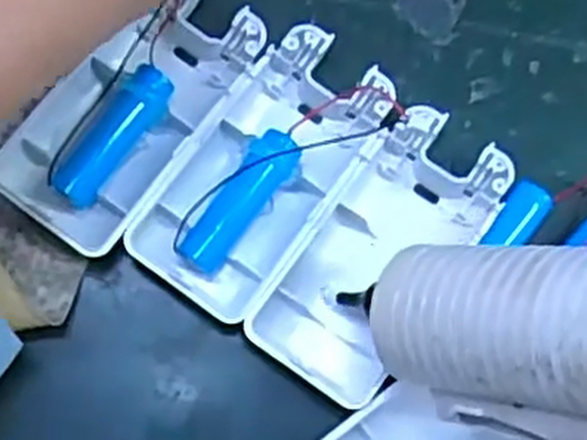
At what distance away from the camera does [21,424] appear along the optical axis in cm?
26.8

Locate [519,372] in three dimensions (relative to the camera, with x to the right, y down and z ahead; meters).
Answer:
(0.052, 0.036, 0.210)

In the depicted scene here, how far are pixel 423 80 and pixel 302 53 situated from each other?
0.143 feet

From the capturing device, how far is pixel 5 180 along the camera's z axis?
26.9 cm

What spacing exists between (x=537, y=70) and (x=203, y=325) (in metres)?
0.142

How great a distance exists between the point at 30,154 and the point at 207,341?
0.080 meters

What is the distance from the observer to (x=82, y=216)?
0.914ft

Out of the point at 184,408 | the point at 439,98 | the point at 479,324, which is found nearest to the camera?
the point at 479,324

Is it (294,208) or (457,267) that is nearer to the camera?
(457,267)

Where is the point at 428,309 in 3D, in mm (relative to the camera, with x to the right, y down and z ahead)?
(34, 23, 228)

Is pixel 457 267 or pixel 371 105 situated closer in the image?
pixel 457 267

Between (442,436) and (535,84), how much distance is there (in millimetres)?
122

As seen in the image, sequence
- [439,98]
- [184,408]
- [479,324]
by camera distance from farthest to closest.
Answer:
[439,98]
[184,408]
[479,324]

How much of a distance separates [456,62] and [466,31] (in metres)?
0.012

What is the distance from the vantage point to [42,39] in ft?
0.644

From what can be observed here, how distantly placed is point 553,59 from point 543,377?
0.142 meters

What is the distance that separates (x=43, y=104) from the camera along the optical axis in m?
0.277

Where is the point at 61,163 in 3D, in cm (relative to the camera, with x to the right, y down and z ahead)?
(-7.0, -1.7, 27.0)

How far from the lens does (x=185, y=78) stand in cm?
29.4

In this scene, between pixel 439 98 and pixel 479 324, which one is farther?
pixel 439 98

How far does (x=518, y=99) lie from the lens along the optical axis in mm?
307

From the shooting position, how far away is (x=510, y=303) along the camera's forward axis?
0.212 m

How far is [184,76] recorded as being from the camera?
294mm
